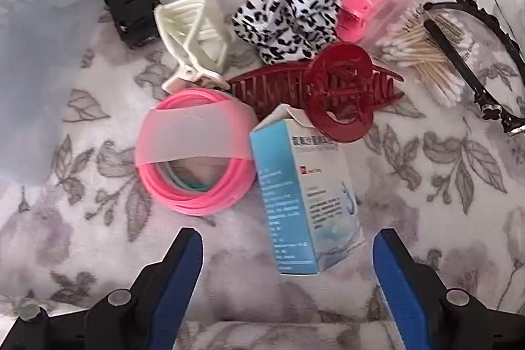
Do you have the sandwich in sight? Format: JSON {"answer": false}
